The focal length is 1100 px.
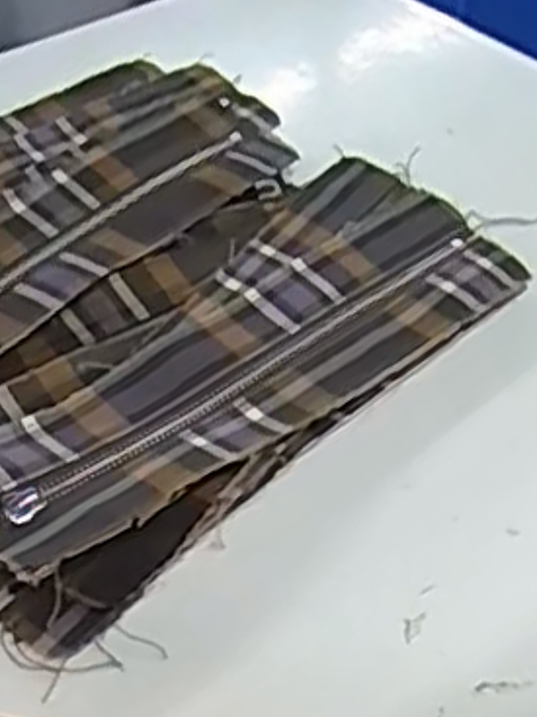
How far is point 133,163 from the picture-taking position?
529mm

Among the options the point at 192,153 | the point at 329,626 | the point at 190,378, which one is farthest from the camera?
the point at 192,153

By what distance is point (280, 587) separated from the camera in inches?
14.24

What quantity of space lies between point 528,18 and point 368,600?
2.786 feet

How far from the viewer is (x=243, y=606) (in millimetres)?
356

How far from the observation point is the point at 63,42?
0.66m

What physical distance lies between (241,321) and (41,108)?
8.62 inches

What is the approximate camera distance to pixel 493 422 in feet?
1.41

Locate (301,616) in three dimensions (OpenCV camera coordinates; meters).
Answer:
(0.011, 0.085, 0.353)

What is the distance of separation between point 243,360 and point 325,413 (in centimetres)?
4.1

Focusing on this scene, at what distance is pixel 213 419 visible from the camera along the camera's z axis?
39.6 centimetres

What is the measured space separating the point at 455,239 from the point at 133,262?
0.14 meters

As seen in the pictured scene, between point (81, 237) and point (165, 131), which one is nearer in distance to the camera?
point (81, 237)

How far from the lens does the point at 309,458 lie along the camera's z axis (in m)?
0.41

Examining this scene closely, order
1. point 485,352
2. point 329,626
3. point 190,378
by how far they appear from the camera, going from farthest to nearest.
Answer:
point 485,352
point 190,378
point 329,626

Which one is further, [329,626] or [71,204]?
[71,204]

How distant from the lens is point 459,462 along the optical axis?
411mm

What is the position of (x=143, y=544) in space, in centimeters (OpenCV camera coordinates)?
(-4.2, 6.2, 36.0)

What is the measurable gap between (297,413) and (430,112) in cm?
25.5

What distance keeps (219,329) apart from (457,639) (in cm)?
15.4

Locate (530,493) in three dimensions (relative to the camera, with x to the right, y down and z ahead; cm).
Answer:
(9.5, 4.9, 40.1)

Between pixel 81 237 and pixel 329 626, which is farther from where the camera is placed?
pixel 81 237

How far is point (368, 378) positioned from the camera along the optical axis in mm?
422
